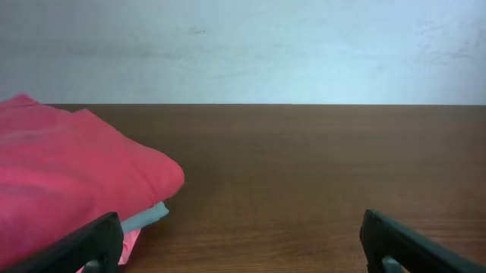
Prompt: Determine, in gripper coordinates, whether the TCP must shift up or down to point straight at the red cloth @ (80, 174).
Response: down

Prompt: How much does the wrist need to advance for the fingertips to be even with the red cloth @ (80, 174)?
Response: around 3.9in

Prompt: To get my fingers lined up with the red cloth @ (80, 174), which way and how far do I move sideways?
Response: left: 5.4in

